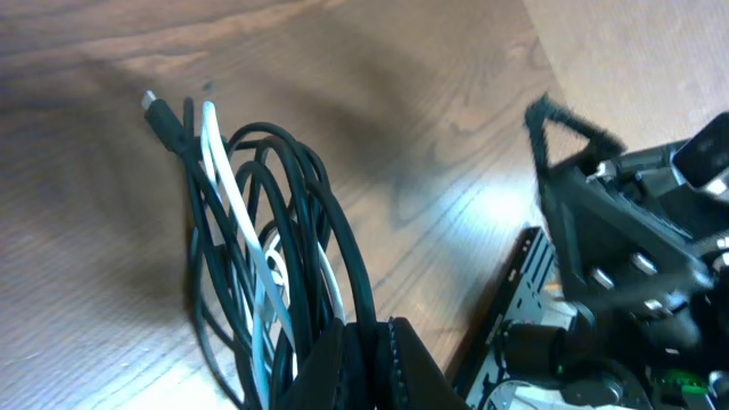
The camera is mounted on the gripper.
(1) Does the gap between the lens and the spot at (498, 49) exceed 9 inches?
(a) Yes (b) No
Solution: a
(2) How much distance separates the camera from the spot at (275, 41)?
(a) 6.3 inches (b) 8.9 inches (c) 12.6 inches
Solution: c
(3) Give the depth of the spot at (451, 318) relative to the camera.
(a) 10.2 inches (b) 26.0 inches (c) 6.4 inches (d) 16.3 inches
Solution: d
